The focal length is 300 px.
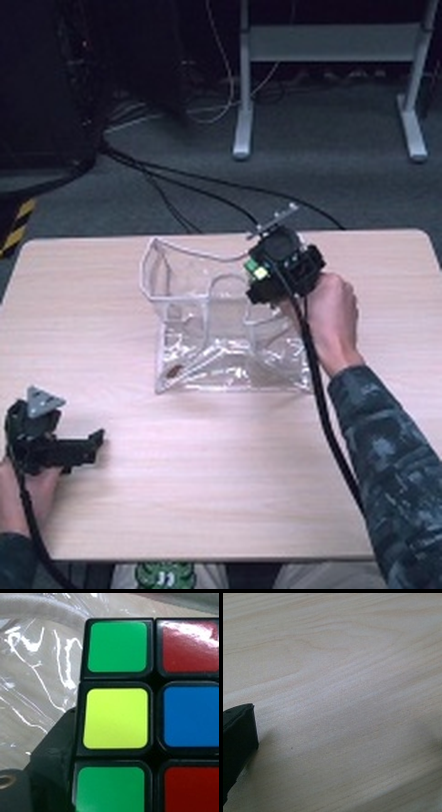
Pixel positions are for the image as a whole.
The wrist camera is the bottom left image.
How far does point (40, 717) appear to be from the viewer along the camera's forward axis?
0.261 meters

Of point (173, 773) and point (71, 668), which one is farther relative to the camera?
point (71, 668)

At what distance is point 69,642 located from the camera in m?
0.289

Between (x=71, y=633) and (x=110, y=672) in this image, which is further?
(x=71, y=633)

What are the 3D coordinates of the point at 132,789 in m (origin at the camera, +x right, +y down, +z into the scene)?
(0.005, 0.019, 0.064)

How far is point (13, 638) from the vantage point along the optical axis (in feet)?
0.937

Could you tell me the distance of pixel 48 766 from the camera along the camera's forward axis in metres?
0.071

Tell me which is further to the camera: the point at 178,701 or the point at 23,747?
the point at 23,747

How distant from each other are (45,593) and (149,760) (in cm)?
27.9

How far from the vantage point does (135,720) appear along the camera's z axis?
0.225 ft

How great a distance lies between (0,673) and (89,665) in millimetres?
217

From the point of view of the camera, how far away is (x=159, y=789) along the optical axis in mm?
63

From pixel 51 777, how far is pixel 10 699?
206mm

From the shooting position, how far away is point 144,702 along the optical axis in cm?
6.9

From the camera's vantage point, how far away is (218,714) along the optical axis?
6.6cm

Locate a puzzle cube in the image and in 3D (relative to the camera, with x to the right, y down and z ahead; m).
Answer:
(196, 735), at (0.020, 0.007, 0.065)

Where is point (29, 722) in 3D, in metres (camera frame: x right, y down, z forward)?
(-0.065, 0.017, 0.259)

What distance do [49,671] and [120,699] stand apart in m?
0.215
